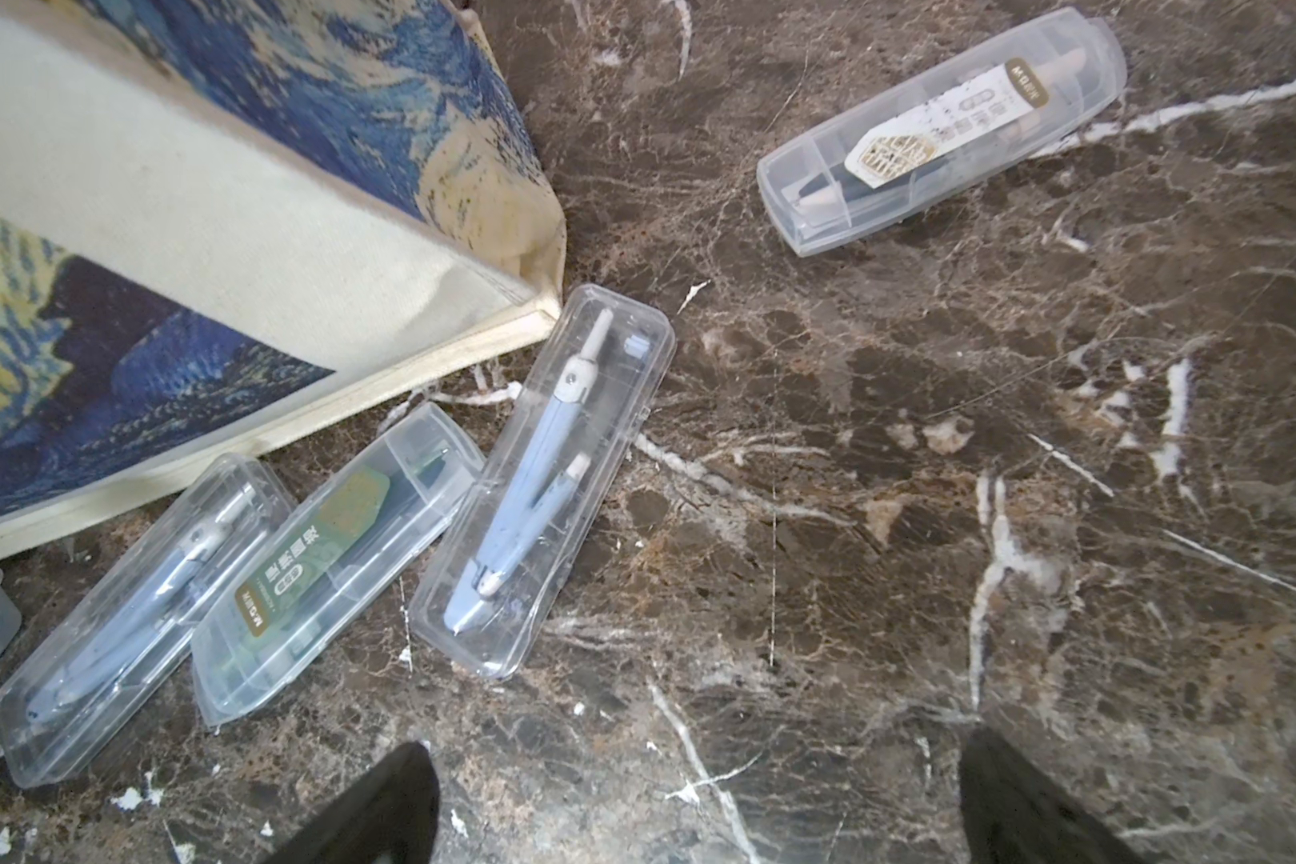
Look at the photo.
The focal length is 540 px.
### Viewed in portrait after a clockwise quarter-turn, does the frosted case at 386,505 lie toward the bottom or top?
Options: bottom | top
top

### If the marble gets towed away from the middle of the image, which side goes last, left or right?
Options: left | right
left

